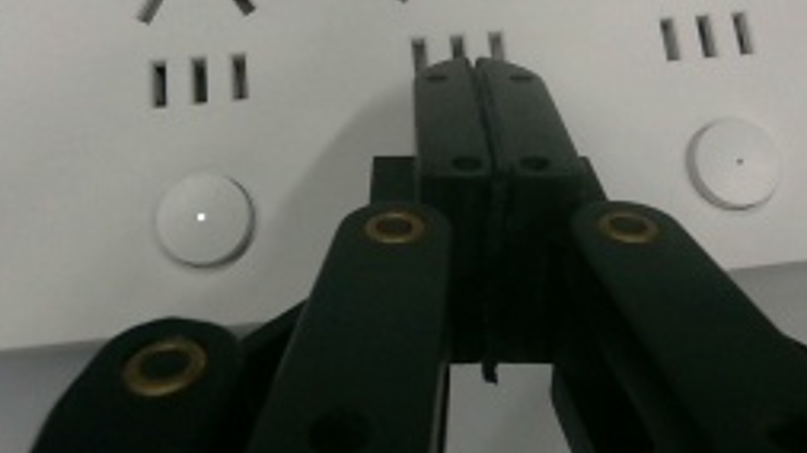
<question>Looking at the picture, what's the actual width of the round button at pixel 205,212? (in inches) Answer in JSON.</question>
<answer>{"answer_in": 0.6}</answer>
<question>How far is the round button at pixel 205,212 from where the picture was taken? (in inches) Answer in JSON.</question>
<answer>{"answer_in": 4.1}</answer>
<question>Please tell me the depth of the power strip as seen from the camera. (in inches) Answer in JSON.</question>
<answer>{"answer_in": 4.3}</answer>
